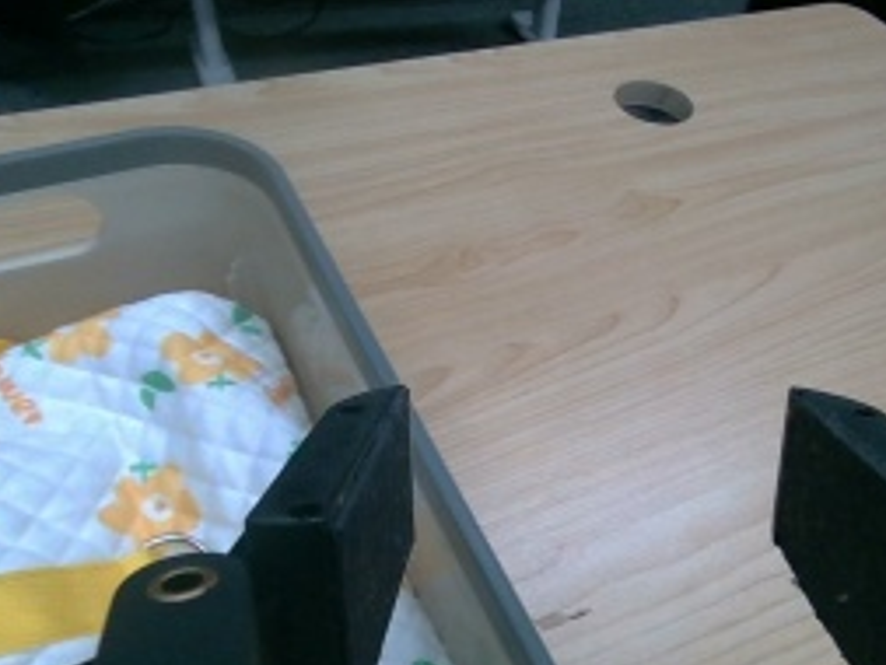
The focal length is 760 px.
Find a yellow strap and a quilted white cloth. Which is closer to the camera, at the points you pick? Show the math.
Yellow strap: at (15, 610), depth ~ 19.1 cm
Quilted white cloth: at (110, 439), depth ~ 23.2 cm
Depths: 19.1 < 23.2
Answer: yellow strap
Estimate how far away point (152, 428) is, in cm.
23.5
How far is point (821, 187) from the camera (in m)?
0.43
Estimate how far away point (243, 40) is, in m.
1.67
